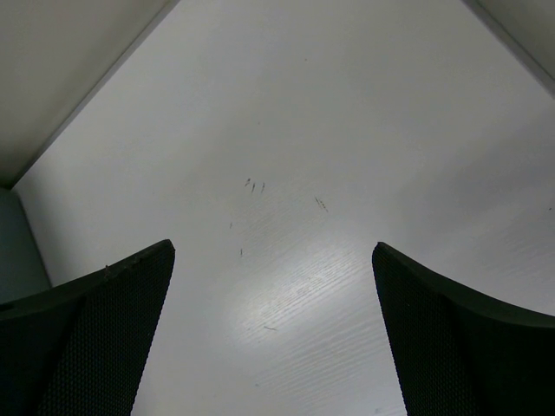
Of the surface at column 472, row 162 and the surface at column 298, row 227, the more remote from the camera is the surface at column 298, row 227.
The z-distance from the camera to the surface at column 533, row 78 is 30.9 cm.
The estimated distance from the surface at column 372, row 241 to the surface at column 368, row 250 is 1.1 cm.
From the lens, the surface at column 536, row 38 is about 30.5 cm away.
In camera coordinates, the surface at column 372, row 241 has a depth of 36.0 cm.
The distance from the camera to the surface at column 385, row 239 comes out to 35.4 cm.
